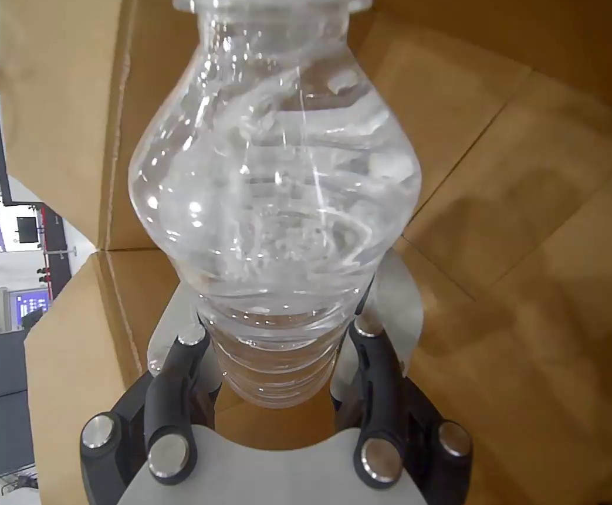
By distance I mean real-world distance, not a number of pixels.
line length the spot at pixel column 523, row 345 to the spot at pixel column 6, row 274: 7.331 metres
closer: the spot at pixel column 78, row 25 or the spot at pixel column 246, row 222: the spot at pixel column 246, row 222
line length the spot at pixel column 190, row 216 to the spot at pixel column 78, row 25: 0.167 metres
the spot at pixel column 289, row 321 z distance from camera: 0.084 metres
